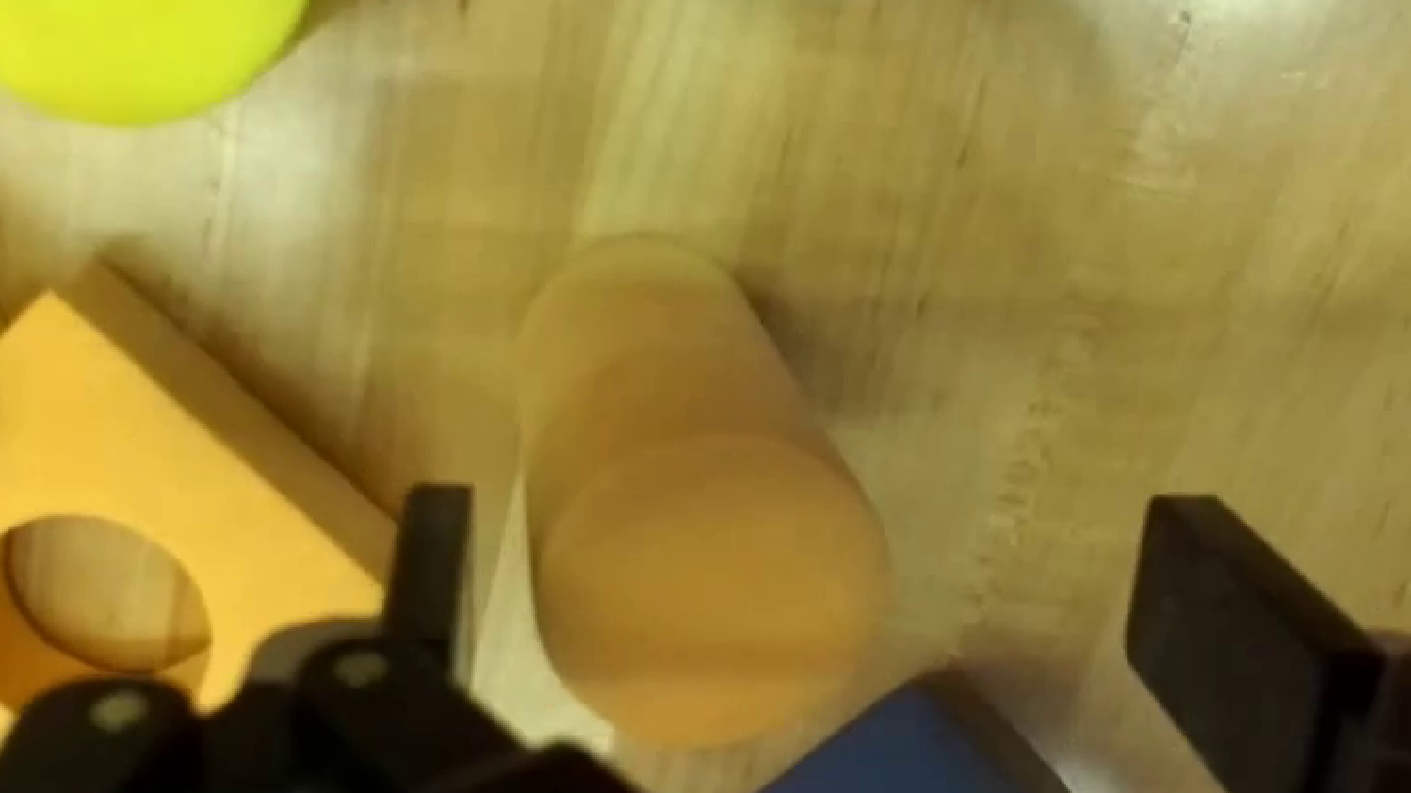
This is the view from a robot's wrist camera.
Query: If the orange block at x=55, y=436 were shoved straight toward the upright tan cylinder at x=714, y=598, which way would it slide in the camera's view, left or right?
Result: Right
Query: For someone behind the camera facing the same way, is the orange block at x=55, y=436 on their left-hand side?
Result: Yes
